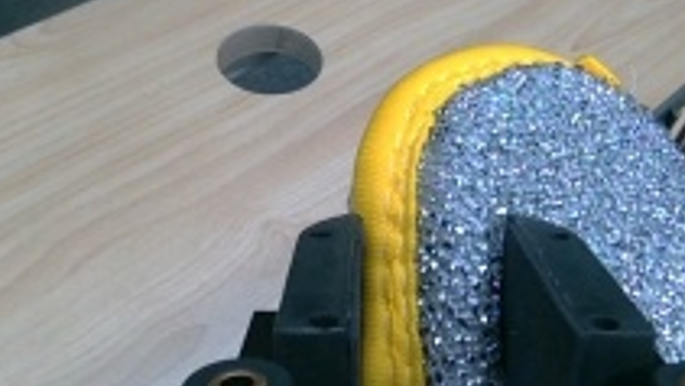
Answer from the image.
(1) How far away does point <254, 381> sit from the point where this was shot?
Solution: ~7.0cm
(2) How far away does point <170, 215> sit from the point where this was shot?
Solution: ~27.5cm
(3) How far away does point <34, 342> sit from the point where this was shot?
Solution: ~23.7cm
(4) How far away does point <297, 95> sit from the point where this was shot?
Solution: ~32.5cm
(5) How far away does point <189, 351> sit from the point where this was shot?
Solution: ~24.0cm
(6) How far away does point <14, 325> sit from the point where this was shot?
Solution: ~24.0cm
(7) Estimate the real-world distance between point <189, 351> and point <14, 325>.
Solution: ~6.0cm
